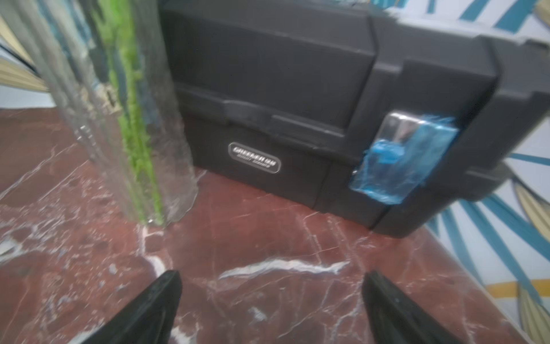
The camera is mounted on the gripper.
**Question:** Left or right of the gripper: the black toolbox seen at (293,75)?
**Answer:** right

**Question:** remaining fingertip advance to the black toolbox (centimetres)?
**Answer:** 10.0 cm

